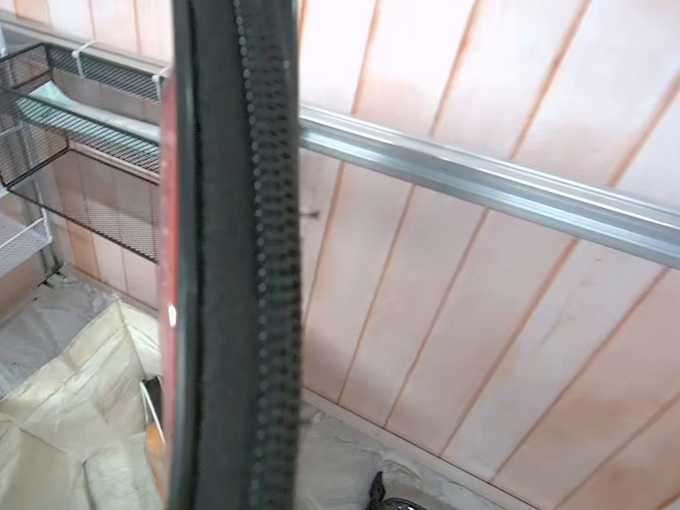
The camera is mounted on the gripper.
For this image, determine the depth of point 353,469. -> Close to 60.2 cm.
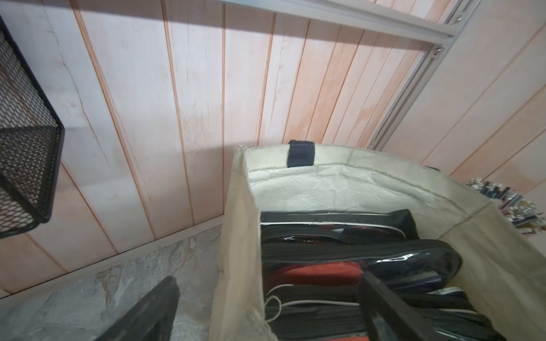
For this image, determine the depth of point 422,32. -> Close to 38.1 cm.
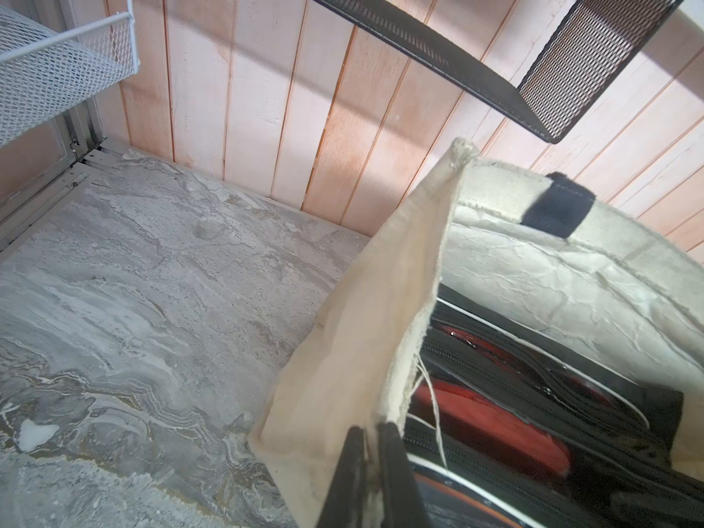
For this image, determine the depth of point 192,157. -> Close to 43.2 cm.
